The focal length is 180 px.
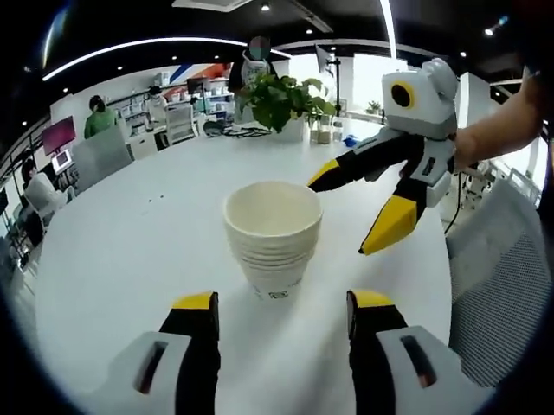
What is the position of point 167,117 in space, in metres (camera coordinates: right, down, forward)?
(-1.681, -1.323, 2.081)

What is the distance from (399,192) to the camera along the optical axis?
0.390 feet

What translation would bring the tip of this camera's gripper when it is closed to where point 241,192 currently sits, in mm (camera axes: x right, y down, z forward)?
(-30, -62, 25)

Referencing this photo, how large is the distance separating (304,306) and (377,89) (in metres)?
5.753

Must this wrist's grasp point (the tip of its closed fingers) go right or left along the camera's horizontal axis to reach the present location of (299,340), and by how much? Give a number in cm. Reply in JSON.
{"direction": "right", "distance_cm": 2.0}

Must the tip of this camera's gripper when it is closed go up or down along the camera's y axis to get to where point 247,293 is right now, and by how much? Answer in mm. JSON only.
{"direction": "down", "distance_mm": 49}

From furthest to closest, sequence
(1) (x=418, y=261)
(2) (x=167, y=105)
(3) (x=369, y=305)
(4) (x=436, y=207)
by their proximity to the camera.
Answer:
(2) (x=167, y=105), (4) (x=436, y=207), (1) (x=418, y=261), (3) (x=369, y=305)

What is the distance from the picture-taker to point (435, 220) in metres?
0.278

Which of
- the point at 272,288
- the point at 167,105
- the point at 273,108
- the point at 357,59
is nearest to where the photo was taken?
the point at 272,288

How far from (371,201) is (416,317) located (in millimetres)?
247

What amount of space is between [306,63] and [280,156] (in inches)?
233.07

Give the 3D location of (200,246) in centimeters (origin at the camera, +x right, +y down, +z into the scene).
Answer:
(-12.1, 6.0, 25.1)

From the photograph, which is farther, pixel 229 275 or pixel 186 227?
pixel 186 227

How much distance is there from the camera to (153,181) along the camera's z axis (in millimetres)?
469

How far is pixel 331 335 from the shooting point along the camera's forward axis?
14.5 centimetres

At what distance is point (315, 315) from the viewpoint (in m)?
0.167

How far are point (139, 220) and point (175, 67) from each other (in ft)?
19.507

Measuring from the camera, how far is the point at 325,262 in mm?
227

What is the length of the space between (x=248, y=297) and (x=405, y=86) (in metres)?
0.269

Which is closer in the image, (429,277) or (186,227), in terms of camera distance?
(429,277)

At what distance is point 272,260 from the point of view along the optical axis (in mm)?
116

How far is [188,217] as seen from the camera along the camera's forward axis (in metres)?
0.311

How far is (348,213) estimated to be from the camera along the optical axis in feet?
1.022

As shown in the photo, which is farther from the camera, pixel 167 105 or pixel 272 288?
pixel 167 105

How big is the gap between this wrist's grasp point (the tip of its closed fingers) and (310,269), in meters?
0.106

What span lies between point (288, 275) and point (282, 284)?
1.5 centimetres

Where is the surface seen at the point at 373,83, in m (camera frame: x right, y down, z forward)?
(2.646, -3.543, 3.875)
